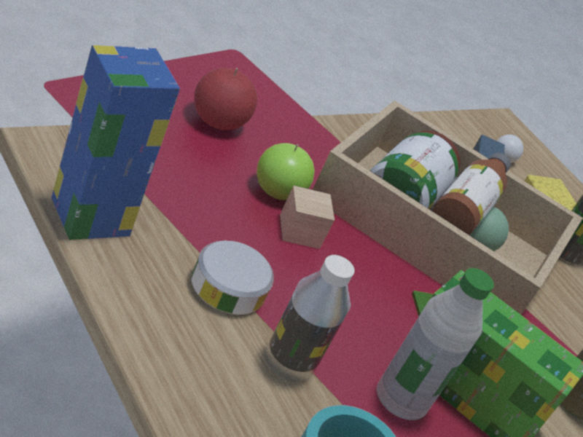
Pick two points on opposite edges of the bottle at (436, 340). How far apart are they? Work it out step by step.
True span ~ 5.8 cm
Endpoints: (413, 325), (462, 358)
Span in the image = sqrt((462 - 413)**2 + (358 - 325)**2) = 59 px
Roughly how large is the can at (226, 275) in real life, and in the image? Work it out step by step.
True span ~ 8.2 cm
Endpoints: (196, 263), (268, 292)
Span in the image = sqrt((268 - 196)**2 + (292 - 263)**2) = 78 px
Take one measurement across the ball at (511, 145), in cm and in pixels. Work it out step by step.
True span ~ 4.1 cm
Endpoints: (506, 135), (518, 159)
Span in the image = sqrt((518 - 506)**2 + (159 - 135)**2) = 27 px
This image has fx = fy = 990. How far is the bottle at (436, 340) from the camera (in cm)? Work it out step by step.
Depth = focal length * true span / span in the image = 990 * 5.8 / 59 = 97.3 cm
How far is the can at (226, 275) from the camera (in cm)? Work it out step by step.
Depth = focal length * true span / span in the image = 990 * 8.2 / 78 = 104.1 cm
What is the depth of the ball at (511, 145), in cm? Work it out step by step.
Depth = focal length * true span / span in the image = 990 * 4.1 / 27 = 150.3 cm
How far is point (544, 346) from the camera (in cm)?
102.4
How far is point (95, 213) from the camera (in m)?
1.039
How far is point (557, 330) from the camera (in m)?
1.235
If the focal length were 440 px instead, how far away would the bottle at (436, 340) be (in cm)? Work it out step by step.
Depth = focal length * true span / span in the image = 440 * 5.8 / 59 = 43.3 cm
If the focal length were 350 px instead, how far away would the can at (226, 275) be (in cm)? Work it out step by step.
Depth = focal length * true span / span in the image = 350 * 8.2 / 78 = 36.8 cm
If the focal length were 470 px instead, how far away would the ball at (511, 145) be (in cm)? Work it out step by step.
Depth = focal length * true span / span in the image = 470 * 4.1 / 27 = 71.4 cm
